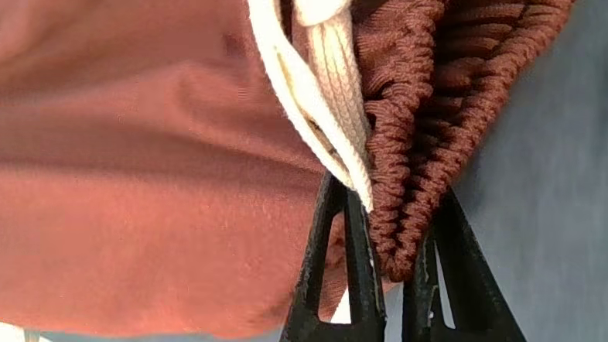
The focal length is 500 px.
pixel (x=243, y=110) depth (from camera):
15 cm
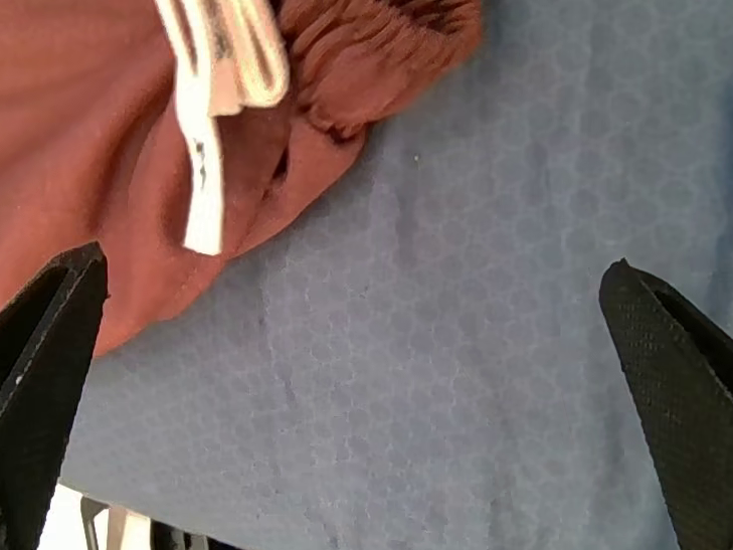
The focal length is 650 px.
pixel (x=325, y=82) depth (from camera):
15 cm
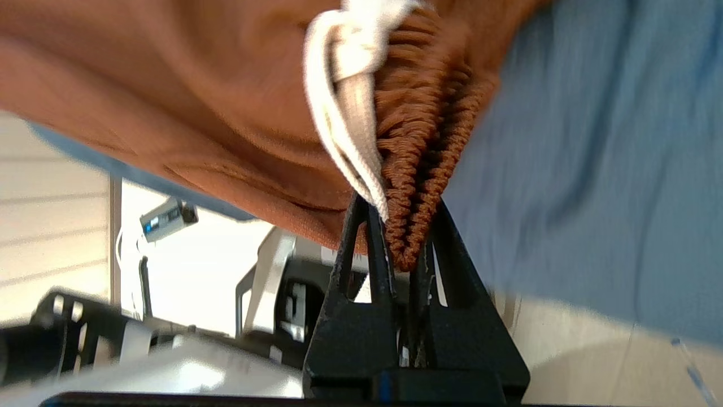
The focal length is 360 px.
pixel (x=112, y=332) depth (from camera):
48 cm
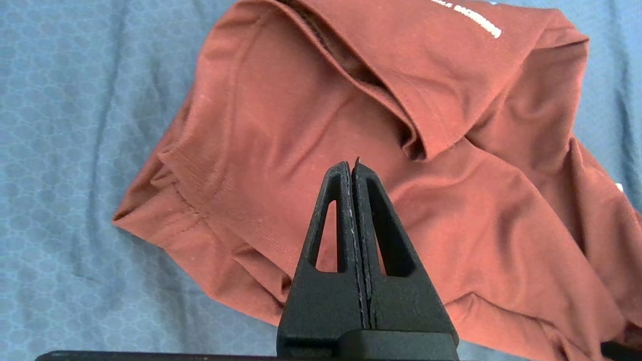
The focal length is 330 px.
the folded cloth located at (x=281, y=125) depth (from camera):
19 cm
